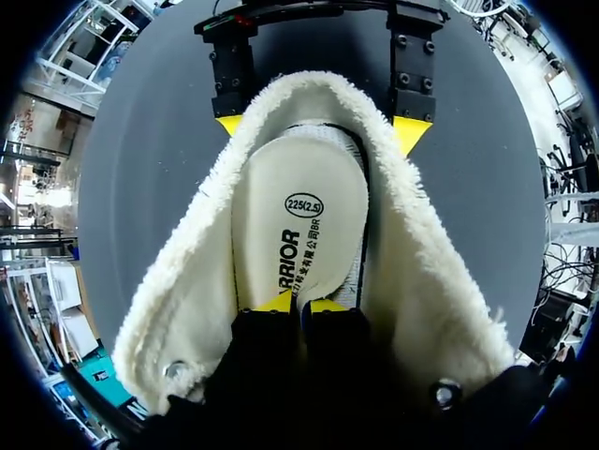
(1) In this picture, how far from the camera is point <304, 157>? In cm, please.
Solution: 7.6 centimeters.
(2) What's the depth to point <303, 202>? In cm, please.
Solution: 8.0 centimeters.
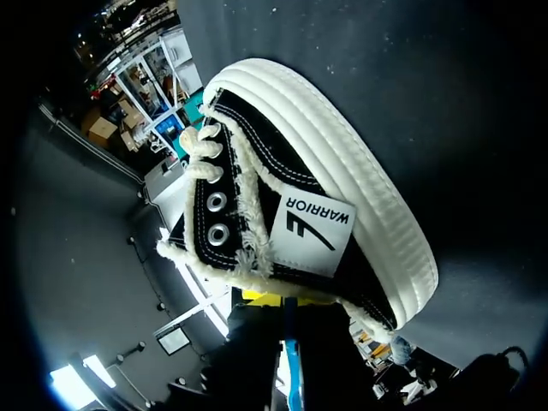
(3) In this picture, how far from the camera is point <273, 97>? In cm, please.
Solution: 7.8 centimeters.
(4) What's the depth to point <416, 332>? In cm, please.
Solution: 12.4 centimeters.
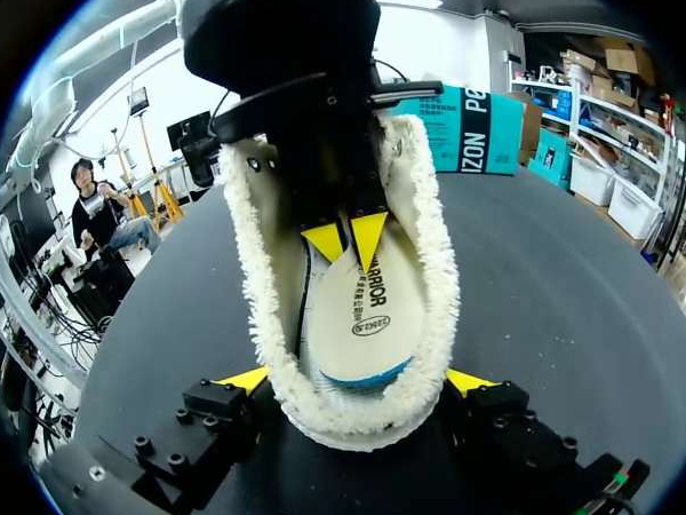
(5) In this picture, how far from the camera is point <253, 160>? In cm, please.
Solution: 11.5 centimeters.
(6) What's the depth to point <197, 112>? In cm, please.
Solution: 239.9 centimeters.
